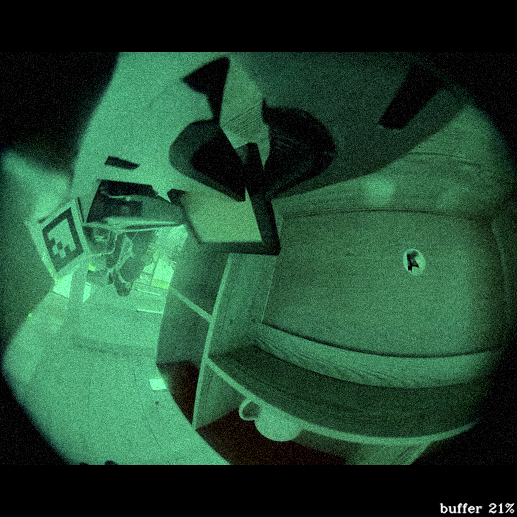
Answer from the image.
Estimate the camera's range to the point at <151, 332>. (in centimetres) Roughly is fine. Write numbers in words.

two hundred thirty-one centimetres

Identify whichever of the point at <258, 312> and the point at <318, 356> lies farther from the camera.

the point at <258, 312>

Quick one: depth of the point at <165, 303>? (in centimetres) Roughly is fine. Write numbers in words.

thirty-one centimetres

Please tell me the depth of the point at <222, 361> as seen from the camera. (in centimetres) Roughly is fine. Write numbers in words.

fifteen centimetres

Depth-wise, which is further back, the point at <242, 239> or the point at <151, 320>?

the point at <151, 320>

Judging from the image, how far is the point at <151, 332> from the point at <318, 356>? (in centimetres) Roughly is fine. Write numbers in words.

three hundred ninety-six centimetres

